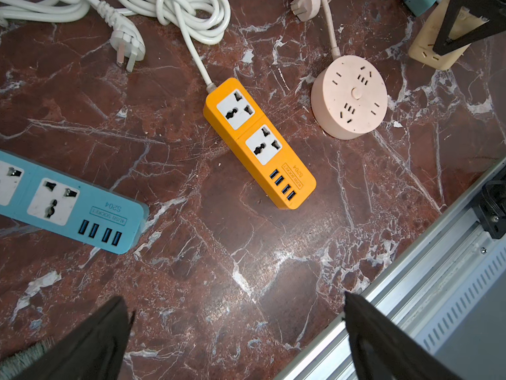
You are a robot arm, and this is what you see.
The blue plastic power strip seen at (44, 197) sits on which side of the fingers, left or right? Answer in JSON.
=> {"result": "left"}
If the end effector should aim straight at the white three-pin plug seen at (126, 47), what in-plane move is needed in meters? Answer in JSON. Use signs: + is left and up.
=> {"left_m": 0.117, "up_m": 0.102}
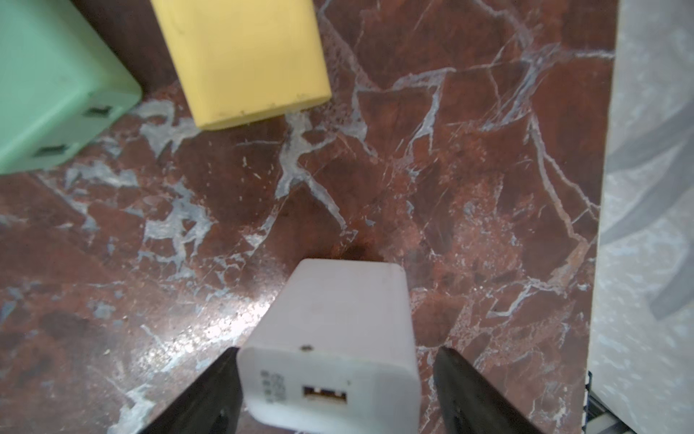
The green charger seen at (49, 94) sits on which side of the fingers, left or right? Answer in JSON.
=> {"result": "left"}
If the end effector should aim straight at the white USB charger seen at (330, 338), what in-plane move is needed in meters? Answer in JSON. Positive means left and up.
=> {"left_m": 0.003, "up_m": 0.030}
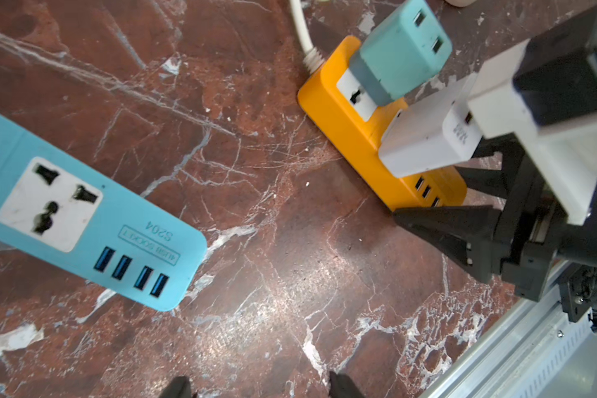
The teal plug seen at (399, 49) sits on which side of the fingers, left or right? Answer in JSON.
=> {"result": "right"}
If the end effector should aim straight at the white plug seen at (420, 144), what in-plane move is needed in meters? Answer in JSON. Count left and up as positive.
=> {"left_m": -0.099, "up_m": 0.056}
